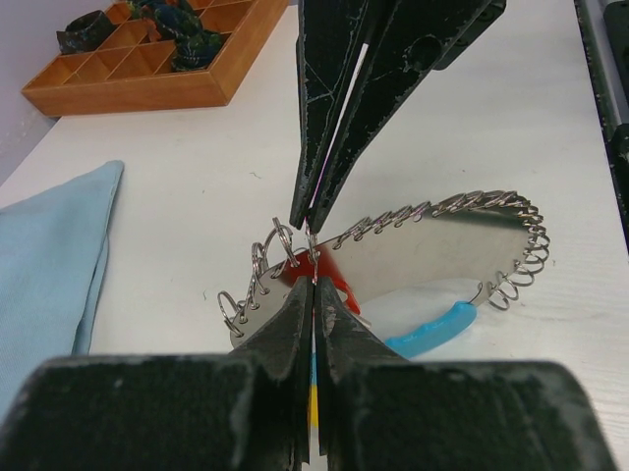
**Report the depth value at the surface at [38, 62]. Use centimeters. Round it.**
59 centimeters.

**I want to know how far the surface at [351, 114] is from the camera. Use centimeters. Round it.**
11 centimeters.

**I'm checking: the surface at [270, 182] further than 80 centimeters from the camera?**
No.

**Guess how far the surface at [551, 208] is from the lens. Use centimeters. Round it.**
28 centimeters.

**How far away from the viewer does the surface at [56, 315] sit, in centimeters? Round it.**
32 centimeters.

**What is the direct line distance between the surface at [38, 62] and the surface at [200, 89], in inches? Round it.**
13 inches.

